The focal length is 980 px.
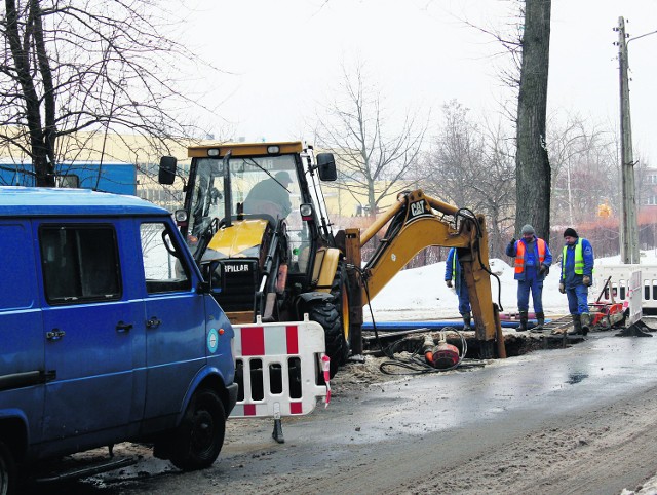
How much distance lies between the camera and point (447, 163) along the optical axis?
5038cm

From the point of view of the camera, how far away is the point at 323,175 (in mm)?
11898

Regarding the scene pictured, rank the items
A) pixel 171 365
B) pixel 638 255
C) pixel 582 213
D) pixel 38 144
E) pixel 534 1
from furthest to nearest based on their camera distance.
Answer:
pixel 582 213 → pixel 638 255 → pixel 534 1 → pixel 38 144 → pixel 171 365

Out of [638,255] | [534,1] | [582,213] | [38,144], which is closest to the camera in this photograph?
[38,144]

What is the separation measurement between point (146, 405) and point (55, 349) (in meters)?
1.05

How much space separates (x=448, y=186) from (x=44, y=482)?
45.8 meters

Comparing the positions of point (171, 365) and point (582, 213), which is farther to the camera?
point (582, 213)

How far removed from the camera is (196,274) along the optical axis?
25.6 ft

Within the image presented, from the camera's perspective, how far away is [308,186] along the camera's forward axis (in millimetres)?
11898

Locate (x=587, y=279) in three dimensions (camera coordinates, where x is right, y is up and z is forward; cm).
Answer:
(467, -58, 1759)

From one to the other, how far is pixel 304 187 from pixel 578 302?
780 centimetres

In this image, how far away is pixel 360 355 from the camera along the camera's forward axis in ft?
46.5

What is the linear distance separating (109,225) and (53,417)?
1.44 metres

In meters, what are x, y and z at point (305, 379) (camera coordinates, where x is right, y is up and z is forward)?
(-0.20, -1.16, 8.59)

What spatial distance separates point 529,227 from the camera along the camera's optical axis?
18422mm

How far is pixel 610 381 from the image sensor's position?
11.9m

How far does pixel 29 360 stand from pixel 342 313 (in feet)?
21.8

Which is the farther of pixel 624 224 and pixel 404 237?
pixel 624 224

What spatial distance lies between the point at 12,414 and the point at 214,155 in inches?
251

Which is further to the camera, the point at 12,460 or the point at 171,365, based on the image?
the point at 171,365

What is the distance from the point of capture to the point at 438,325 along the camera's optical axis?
58.2 feet

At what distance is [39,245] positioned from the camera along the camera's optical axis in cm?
632

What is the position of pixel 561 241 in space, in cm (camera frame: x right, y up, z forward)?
(1256, 30, 5278)
